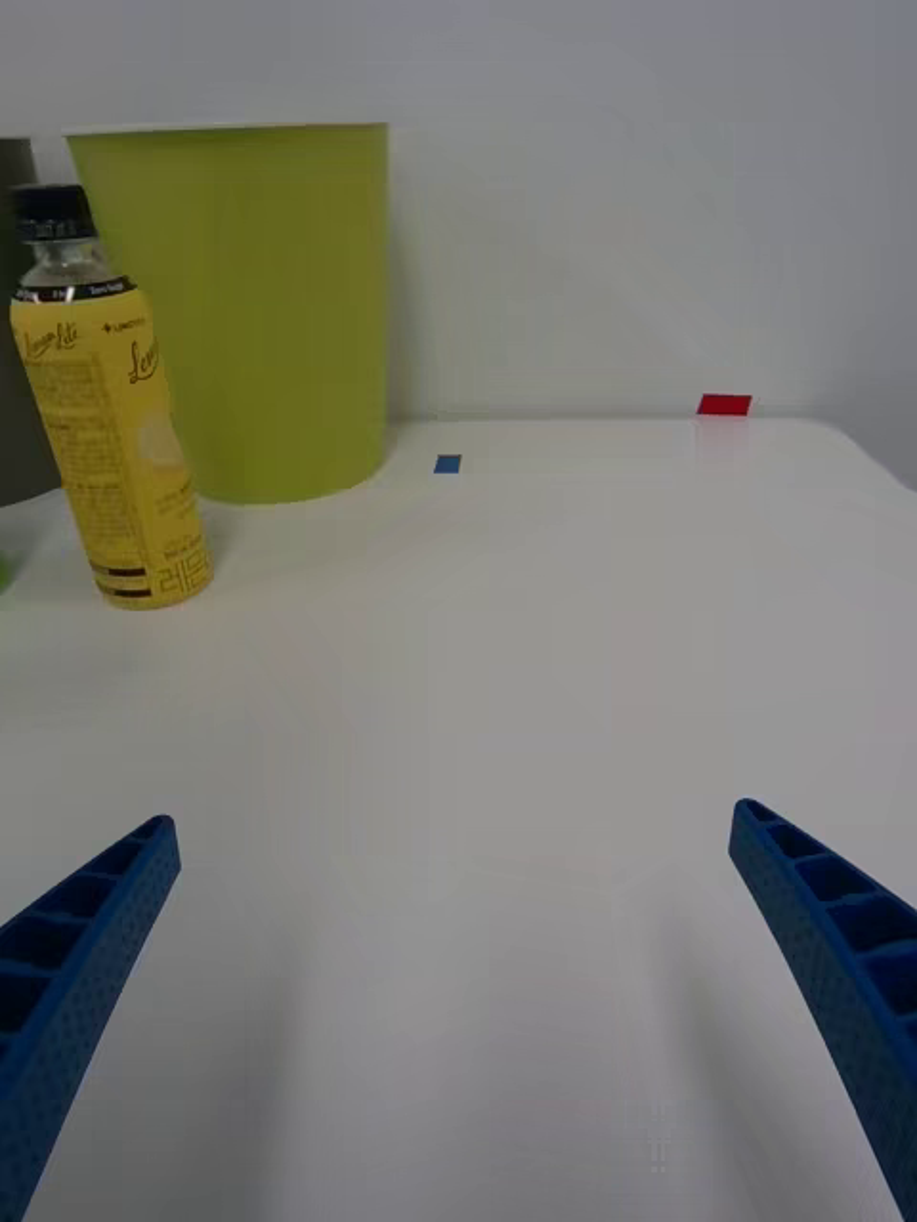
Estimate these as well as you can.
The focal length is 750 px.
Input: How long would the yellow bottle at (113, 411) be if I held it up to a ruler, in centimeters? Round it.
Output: It's 20 centimeters long.
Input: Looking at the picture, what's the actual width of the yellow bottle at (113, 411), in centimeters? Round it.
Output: Around 6 centimeters, I'd say.
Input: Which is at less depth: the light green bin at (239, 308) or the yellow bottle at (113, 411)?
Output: The closer one is the yellow bottle.
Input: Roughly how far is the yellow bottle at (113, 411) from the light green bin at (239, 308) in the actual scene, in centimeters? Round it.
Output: Somewhere around 14 centimeters.
